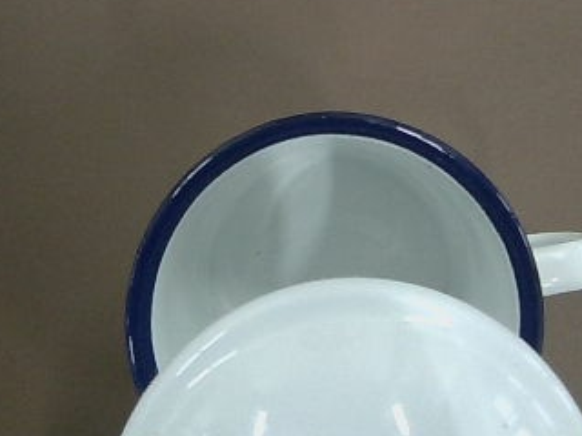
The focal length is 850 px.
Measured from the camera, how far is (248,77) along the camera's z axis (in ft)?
1.05

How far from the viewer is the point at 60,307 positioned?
326mm

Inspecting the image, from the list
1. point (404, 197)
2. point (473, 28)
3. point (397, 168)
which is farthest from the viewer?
point (473, 28)

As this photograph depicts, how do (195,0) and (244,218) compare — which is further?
(195,0)

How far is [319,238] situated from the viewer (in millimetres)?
308

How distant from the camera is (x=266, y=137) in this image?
227 millimetres

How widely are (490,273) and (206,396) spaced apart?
0.11 meters

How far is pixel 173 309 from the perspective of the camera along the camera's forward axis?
0.25 m

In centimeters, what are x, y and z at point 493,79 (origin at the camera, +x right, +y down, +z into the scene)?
(7.7, -5.3, 31.8)

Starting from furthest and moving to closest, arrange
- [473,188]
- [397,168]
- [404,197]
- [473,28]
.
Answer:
[473,28] → [404,197] → [397,168] → [473,188]

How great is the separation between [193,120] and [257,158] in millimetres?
90

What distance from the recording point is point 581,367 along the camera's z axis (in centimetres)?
32.3

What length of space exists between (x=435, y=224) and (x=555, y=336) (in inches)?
3.26

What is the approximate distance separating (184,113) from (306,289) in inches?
6.50

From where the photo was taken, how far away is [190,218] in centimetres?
23.9

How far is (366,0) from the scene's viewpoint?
1.042 feet

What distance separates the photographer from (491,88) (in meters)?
0.32

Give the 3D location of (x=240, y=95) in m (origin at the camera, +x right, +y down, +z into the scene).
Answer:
(-0.019, -0.047, 0.321)

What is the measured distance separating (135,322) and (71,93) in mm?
126

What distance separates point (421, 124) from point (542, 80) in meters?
0.05

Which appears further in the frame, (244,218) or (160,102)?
(160,102)

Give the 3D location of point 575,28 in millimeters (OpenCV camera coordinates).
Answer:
(109, -73, 316)

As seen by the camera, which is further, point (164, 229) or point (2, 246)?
point (2, 246)
